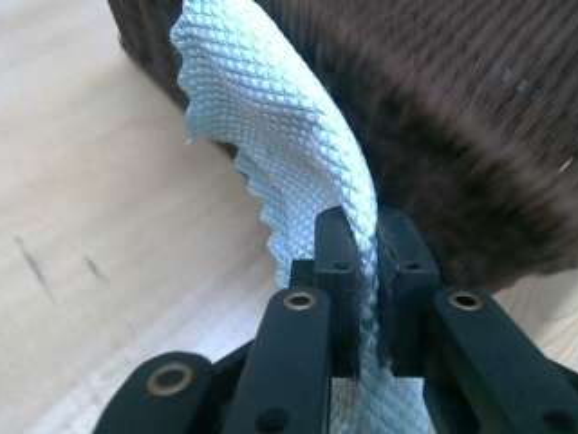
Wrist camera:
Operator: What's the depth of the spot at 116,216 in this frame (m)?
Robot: 0.211 m
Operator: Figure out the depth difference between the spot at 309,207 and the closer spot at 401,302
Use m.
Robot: 0.062 m
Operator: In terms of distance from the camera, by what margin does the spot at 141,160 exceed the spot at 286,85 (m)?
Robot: 0.130 m
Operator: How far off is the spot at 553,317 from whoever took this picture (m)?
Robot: 0.184 m
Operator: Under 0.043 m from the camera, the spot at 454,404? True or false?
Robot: False
